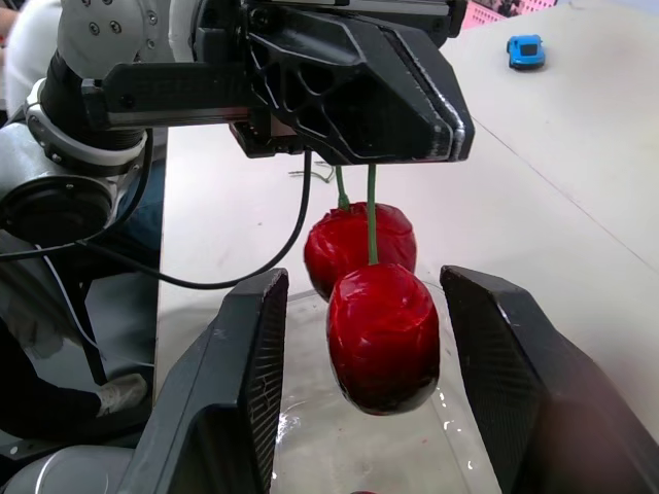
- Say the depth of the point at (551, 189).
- 38.4 centimetres
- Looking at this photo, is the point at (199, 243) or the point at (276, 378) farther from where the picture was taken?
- the point at (199, 243)
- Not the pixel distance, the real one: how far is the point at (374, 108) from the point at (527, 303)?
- 4.5 centimetres
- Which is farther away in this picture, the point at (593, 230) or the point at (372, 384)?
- the point at (593, 230)
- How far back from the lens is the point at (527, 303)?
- 7.4 centimetres
